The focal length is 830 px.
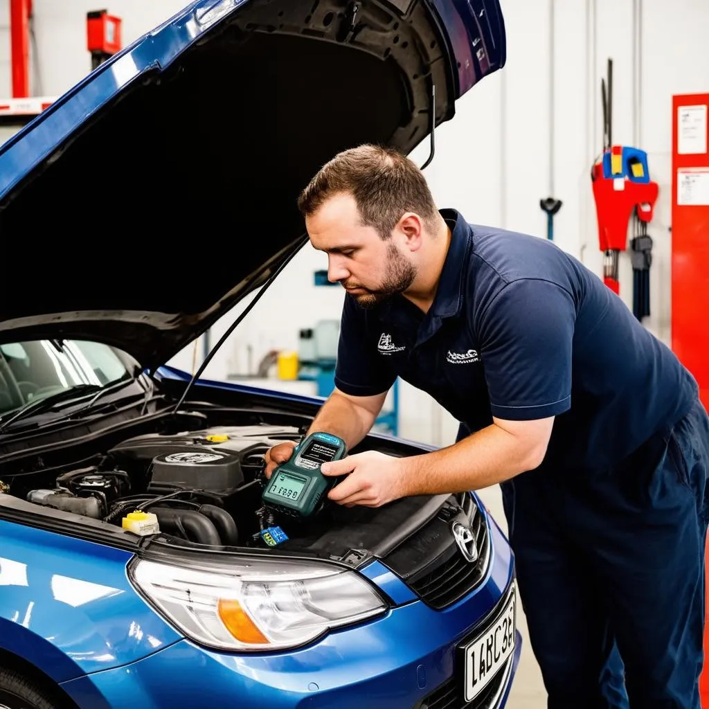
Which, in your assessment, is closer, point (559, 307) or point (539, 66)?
point (559, 307)

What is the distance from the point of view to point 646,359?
1666 mm

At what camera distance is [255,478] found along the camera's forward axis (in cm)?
191

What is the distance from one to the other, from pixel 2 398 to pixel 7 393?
0.09ft

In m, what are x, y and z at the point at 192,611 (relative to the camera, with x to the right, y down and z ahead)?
(-0.26, 0.41, 1.31)

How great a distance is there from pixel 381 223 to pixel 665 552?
91cm

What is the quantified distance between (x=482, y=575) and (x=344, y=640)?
449mm

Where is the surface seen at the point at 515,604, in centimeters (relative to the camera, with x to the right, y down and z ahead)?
(35, 55, 182)

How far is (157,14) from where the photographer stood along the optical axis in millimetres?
5492

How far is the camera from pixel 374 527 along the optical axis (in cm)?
163

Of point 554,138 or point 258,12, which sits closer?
point 258,12

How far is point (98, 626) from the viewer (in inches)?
50.7

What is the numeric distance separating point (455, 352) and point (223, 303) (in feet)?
2.70

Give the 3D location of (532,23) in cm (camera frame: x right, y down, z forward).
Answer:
(109, -202, 507)

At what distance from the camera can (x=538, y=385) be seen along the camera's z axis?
4.71 ft

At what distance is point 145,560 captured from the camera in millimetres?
1357

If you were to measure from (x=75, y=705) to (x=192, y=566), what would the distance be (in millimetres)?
278

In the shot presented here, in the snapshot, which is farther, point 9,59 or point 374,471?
point 9,59

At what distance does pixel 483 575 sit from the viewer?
1690 millimetres

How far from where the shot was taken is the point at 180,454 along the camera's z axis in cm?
189

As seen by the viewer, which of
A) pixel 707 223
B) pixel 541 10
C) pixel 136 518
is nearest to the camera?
pixel 136 518

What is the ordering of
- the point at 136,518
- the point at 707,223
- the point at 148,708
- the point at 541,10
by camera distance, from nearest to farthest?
the point at 148,708
the point at 136,518
the point at 707,223
the point at 541,10

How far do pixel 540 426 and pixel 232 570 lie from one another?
0.59 metres
